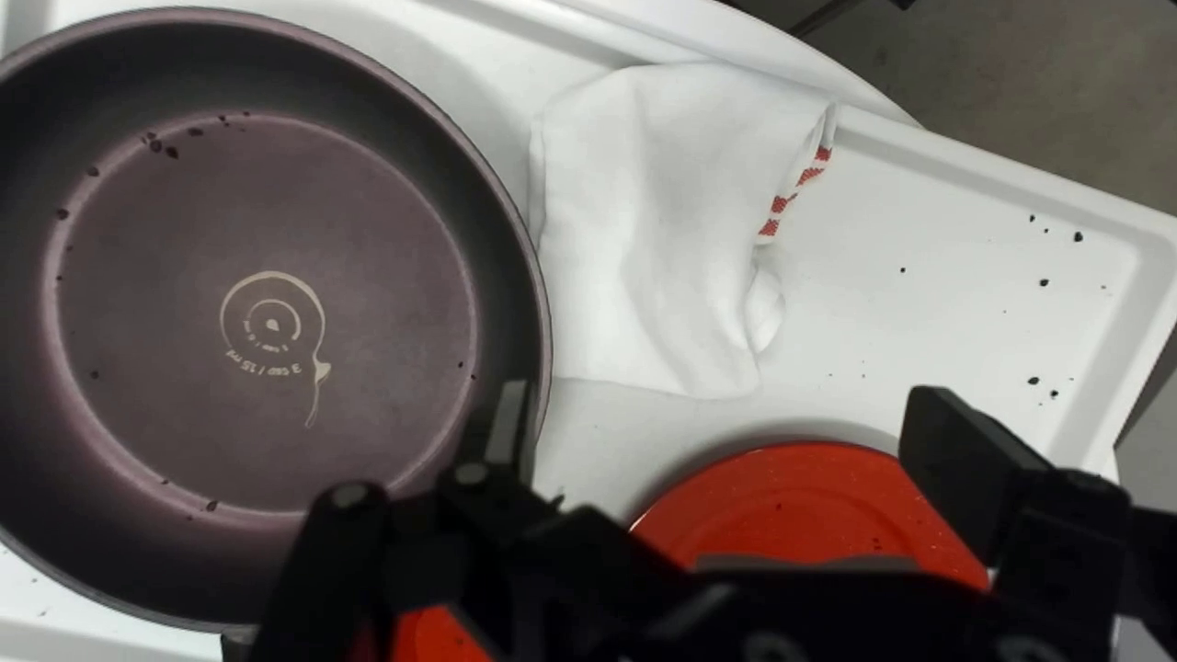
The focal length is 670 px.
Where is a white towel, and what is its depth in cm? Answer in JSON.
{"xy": [680, 148], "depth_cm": 37.6}
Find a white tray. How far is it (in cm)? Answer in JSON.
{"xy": [921, 205], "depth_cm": 39.4}
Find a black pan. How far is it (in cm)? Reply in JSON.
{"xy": [276, 306], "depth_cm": 38.2}
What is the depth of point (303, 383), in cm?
39.1
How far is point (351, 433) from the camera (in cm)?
39.9
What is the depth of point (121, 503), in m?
0.374
